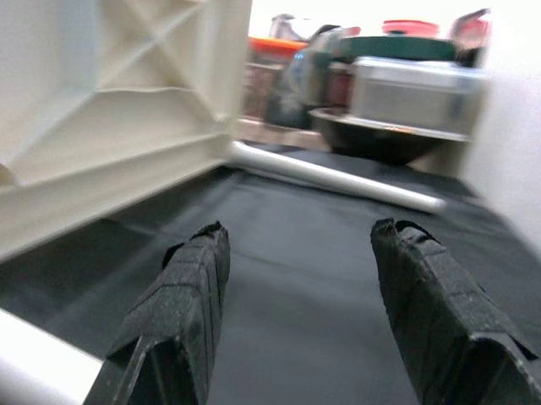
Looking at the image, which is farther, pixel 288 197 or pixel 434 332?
pixel 288 197

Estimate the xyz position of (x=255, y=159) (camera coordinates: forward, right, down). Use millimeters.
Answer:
(652, -28, -77)

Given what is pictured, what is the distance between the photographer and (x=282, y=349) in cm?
24.8

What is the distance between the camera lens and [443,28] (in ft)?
3.607

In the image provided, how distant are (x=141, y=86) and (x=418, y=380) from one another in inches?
13.89

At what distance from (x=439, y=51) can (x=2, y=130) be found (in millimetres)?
899

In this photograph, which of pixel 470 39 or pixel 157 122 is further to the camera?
pixel 470 39

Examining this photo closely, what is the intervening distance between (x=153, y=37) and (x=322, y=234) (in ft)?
0.977

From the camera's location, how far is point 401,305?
3.25 inches

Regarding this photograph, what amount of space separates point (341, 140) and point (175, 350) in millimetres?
921

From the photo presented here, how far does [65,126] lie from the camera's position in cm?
27.3

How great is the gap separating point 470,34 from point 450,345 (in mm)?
1071

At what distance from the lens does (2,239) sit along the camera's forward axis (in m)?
0.254

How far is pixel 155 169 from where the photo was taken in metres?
0.421

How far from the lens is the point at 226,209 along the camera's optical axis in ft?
1.549

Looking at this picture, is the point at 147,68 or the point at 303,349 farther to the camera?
the point at 147,68

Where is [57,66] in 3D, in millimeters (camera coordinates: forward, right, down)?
(251, -158, -99)

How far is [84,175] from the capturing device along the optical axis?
1.024 feet

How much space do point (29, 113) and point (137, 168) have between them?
0.488 feet

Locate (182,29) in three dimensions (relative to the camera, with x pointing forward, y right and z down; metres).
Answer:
(0.378, -0.098, -0.191)

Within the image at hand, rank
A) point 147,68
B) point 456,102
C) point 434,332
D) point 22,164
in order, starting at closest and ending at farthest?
1. point 434,332
2. point 22,164
3. point 147,68
4. point 456,102

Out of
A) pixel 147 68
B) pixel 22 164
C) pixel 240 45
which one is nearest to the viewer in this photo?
pixel 22 164

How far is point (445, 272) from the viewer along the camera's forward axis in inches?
2.83
